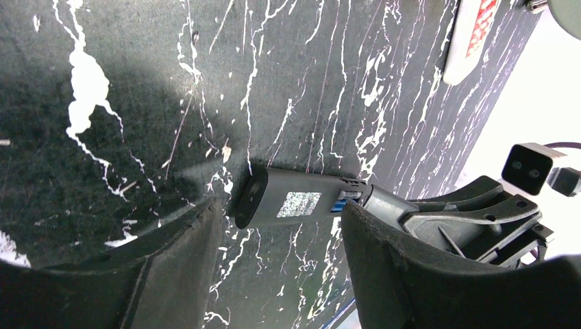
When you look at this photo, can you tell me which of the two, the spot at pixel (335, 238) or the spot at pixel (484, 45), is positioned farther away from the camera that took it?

the spot at pixel (484, 45)

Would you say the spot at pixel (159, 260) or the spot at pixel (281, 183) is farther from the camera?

the spot at pixel (281, 183)

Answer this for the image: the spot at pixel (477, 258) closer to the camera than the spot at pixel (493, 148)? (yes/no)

yes

